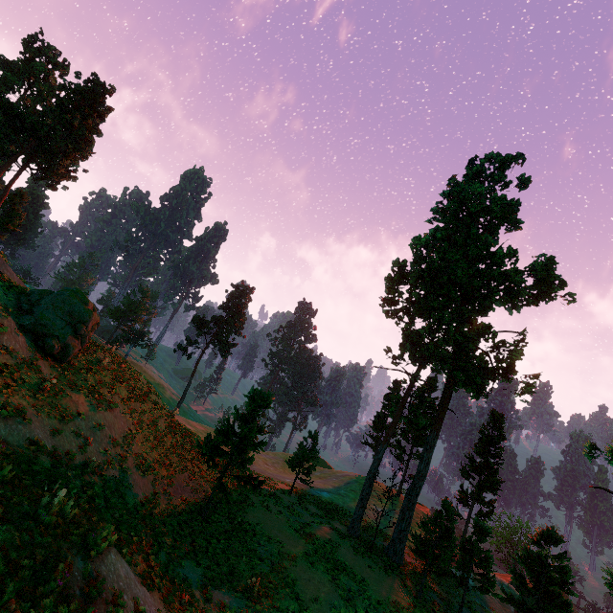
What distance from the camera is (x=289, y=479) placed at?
126ft

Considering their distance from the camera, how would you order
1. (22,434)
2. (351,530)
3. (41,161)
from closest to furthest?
(22,434)
(351,530)
(41,161)

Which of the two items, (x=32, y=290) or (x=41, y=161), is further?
(x=41, y=161)

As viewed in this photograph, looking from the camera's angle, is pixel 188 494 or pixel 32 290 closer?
pixel 32 290

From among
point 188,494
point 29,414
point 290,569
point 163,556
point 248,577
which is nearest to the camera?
point 29,414

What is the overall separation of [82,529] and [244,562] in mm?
13295

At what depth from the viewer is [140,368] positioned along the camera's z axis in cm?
6031

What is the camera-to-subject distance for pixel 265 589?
53.5 ft

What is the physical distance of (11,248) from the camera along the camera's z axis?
76.5 metres

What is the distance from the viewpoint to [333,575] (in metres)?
18.7

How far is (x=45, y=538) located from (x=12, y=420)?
22.6 feet

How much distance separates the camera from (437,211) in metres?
33.5

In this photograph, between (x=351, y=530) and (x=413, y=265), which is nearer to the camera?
(x=351, y=530)

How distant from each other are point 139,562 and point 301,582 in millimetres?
10771

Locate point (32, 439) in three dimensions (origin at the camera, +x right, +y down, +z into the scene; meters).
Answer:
(-10.32, 4.99, 11.52)

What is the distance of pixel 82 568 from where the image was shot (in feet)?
23.6

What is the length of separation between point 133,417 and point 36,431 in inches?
332

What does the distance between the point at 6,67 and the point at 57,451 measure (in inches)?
2367

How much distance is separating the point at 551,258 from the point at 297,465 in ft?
94.8

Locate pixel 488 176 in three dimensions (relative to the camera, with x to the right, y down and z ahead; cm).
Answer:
(2245, -1605, 3791)

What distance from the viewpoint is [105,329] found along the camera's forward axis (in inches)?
3044

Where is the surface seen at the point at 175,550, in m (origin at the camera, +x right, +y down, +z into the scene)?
(-6.48, 12.08, 15.19)

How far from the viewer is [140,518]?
1457 centimetres
